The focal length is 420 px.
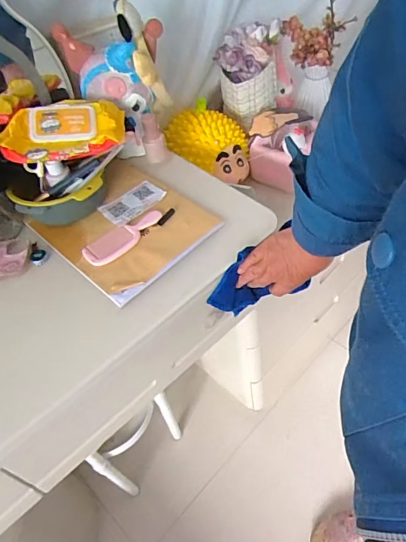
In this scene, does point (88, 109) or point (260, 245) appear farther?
point (88, 109)

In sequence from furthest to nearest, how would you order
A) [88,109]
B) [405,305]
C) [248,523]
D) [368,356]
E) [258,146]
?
[248,523]
[258,146]
[88,109]
[368,356]
[405,305]

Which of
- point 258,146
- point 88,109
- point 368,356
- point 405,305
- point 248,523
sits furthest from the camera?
point 248,523

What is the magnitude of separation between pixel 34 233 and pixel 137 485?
771 mm

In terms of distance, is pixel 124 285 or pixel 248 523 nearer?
pixel 124 285

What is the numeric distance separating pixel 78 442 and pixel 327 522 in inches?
28.44

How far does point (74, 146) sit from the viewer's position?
0.625m

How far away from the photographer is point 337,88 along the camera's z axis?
329 millimetres

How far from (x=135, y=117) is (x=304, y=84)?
0.502m

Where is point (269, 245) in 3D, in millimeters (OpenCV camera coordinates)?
(91, -35, 577)

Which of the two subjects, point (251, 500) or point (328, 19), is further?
point (251, 500)

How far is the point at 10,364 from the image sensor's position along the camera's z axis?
1.855 feet

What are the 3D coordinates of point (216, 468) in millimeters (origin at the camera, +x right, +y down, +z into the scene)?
(36, 531, 1141)

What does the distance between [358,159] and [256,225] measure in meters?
0.304

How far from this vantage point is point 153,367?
0.622m

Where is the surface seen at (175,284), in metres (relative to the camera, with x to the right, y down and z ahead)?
(-0.038, 0.019, 0.603)

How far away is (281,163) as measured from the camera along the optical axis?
2.921 feet

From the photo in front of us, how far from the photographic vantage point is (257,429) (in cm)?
117.6

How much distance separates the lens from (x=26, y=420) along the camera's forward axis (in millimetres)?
505

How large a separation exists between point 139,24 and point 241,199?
31.5 centimetres

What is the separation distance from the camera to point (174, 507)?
110.6 centimetres

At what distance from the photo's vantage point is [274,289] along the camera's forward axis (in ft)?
1.997

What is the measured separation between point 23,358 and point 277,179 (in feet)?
2.044
